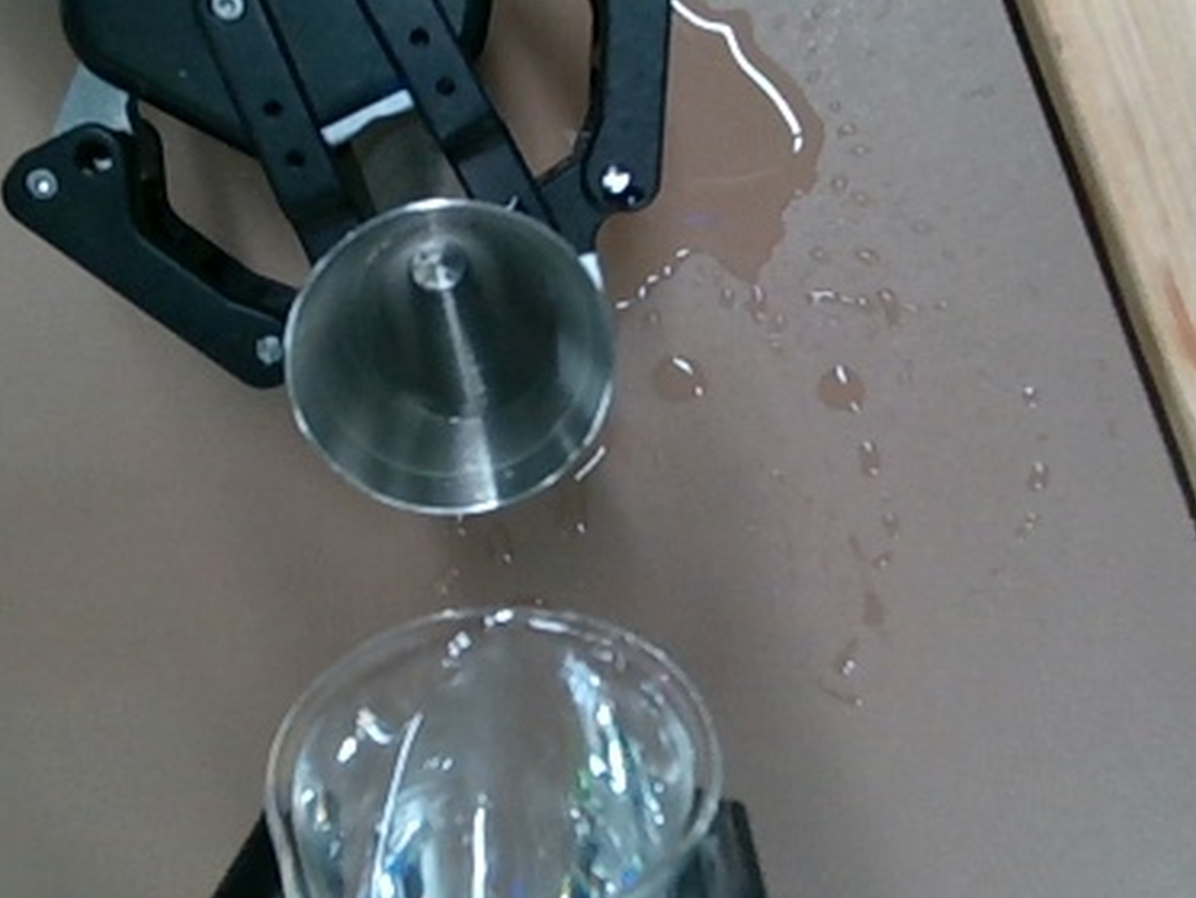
Input: Any idea how wide the metal cup located at (450,357) is? Report lengths in centimetres. Round it.
Output: 4 centimeters.
Input: Using depth, how far is the metal cup located at (450,357) from the wet puddle located at (732,171)? Report lengths in centimetres. Round it.
Output: 15 centimeters.
Input: Tell me the distance from the viewpoint to the metal cup located at (450,357). Report lengths in centimetres. Round it.
Output: 17 centimeters.
